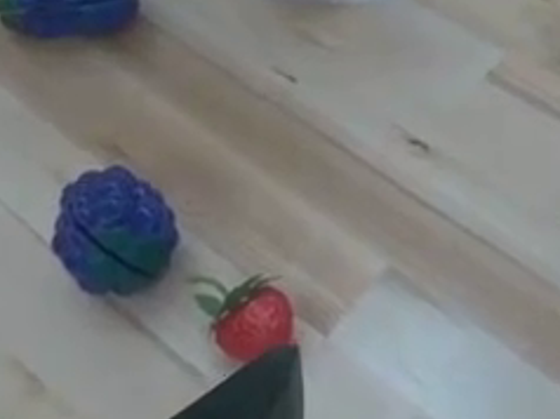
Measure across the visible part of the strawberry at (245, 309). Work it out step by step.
Real span: about 3.1 cm
Edges: (213, 324), (283, 292)
Span in the image = sqrt((283 - 213)^2 + (324 - 292)^2) = 77 px
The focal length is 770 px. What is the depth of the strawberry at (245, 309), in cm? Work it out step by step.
Distance from the camera = focal length * real span / span in the image = 770 * 3.1 / 77 = 31.0 cm
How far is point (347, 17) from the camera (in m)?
0.41
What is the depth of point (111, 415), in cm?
31.0
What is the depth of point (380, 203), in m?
0.36
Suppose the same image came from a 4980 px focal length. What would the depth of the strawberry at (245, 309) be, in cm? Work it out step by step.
Distance from the camera = focal length * real span / span in the image = 4980 * 3.1 / 77 = 200.5 cm
